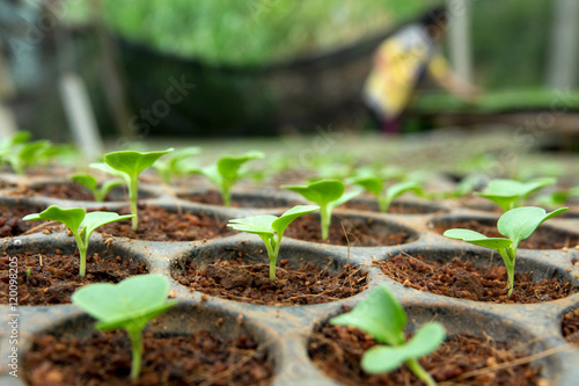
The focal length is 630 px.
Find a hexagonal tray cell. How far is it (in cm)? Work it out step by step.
Position in the image: (162, 356)
Edges: (23, 356), (266, 347)
Apparent span = √((266 − 23)² + (356 − 347)²) = 243 px
Real span ≈ 4.8 cm
Distance from the camera = focal length × real span / apparent span = 630 × 4.8 / 243 = 12.4 cm
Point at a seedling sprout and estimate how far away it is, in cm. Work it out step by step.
Position in the image: (512, 232)
Edges: (447, 237), (567, 208)
Apparent span = √((567 − 447)² + (237 − 208)²) = 123 px
Real span ≈ 3.1 cm
Distance from the camera = focal length × real span / apparent span = 630 × 3.1 / 123 = 15.9 cm
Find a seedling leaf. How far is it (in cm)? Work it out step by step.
Position in the image: (403, 351)
Edges: (363, 368), (444, 332)
Apparent span = √((444 − 363)² + (368 − 332)²) = 89 px
Real span ≈ 1.5 cm
Distance from the camera = focal length × real span / apparent span = 630 × 1.5 / 89 = 10.6 cm
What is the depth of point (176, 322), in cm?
13.4
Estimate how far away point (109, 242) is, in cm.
16.4
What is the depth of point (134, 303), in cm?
11.5
